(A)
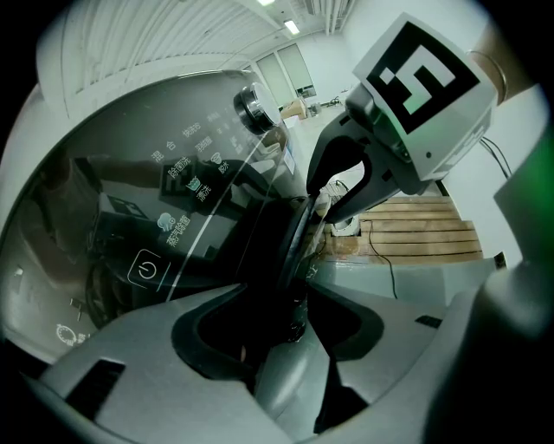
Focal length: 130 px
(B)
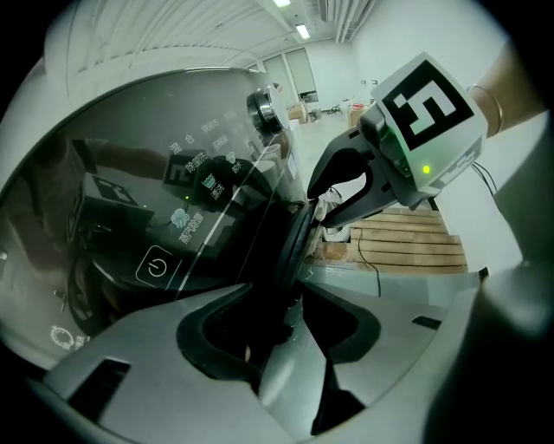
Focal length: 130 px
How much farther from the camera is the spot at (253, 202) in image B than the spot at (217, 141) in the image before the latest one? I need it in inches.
1.5

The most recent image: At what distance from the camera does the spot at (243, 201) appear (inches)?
4.6

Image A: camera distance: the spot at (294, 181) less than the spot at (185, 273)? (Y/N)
N

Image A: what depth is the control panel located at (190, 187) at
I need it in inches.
3.2

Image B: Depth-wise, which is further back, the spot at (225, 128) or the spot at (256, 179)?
spot at (256, 179)

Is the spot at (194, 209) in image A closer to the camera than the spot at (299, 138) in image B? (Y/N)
Y

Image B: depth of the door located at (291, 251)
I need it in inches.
4.4

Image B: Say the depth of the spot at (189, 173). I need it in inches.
2.8

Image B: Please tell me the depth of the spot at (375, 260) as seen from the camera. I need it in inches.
33.9

